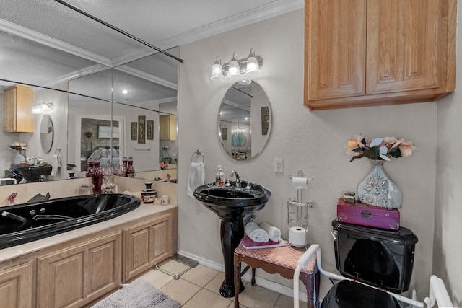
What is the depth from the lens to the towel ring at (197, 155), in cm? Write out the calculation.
Edges: (191, 157), (204, 157)
Actual size across the line of sight ~ 15.6 cm
Size in the image = 204 - 191 = 13 px
Focal length ~ 220 px
Distance from the camera = focal length * actual size / size in the image = 220 * 15.6 / 13 = 264.0 cm
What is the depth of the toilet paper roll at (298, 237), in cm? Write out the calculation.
Edges: (297, 226), (297, 247)
Actual size across the line of sight ~ 16.6 cm
Size in the image = 247 - 226 = 21 px
Distance from the camera = focal length * actual size / size in the image = 220 * 16.6 / 21 = 173.9 cm
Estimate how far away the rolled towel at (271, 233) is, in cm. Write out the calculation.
Edges: (263, 222), (277, 242)
Actual size across the line of sight ~ 20.4 cm
Size in the image = sqrt((277 - 263)**2 + (242 - 222)**2) = 24 px
Distance from the camera = focal length * actual size / size in the image = 220 * 20.4 / 24 = 187.0 cm
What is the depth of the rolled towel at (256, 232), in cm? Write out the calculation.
Edges: (245, 224), (267, 242)
Actual size across the line of sight ~ 22.9 cm
Size in the image = sqrt((267 - 245)**2 + (242 - 224)**2) = 28 px
Distance from the camera = focal length * actual size / size in the image = 220 * 22.9 / 28 = 179.9 cm
